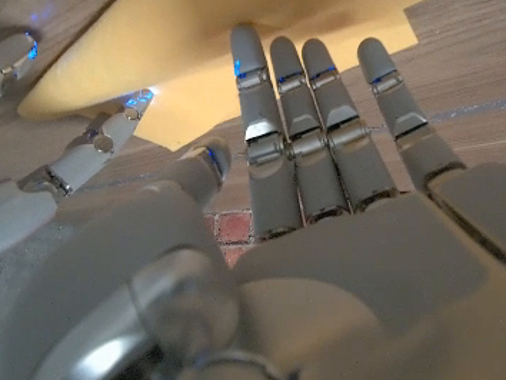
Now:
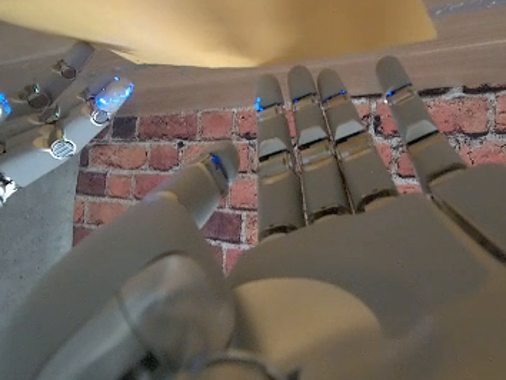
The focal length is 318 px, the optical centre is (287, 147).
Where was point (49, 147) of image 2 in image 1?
moved
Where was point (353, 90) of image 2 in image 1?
hidden
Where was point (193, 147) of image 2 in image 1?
hidden
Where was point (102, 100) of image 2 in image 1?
moved
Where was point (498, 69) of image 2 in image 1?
out of view
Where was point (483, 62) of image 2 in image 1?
out of view
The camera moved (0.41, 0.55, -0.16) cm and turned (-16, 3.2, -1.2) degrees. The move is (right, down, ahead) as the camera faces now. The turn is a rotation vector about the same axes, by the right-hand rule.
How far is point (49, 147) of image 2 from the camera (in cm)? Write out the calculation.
Same point in image 1: it moved, so can't triangulate
Estimated depth: about 21.8 cm
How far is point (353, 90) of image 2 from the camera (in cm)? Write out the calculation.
Same point in image 1: hidden, so can't triangulate
Estimated depth: about 56.9 cm
